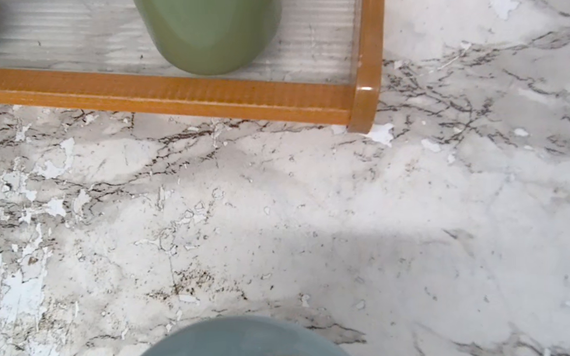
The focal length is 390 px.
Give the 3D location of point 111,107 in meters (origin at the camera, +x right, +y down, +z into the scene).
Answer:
(-0.094, -0.035, 0.210)

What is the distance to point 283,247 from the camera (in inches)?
7.83

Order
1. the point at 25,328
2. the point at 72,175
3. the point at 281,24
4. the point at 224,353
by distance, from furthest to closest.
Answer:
the point at 281,24, the point at 72,175, the point at 25,328, the point at 224,353

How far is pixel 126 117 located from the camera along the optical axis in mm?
231

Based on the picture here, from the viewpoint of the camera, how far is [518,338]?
18.2 centimetres

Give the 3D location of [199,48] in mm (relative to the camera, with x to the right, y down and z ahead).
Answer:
(-42, -57, 196)

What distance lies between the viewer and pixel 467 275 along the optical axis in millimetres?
193

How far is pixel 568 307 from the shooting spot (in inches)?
7.36

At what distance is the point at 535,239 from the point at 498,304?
0.120 feet

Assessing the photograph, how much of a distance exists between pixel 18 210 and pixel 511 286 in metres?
0.259

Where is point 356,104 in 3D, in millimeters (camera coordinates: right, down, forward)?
(32, -30, 192)

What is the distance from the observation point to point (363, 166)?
0.709ft

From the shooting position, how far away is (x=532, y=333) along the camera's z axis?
0.183m

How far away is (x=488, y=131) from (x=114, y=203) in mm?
205

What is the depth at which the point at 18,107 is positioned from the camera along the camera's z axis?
235mm

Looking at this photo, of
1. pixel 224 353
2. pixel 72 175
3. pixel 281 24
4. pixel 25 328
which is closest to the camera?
pixel 224 353

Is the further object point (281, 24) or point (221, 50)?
point (281, 24)

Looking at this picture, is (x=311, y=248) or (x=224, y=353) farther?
(x=311, y=248)

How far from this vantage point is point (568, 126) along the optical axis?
224 millimetres

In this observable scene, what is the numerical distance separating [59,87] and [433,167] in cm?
20.4

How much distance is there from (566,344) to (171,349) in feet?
0.599

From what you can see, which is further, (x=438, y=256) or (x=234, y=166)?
(x=234, y=166)

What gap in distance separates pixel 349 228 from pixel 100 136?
15.1 cm
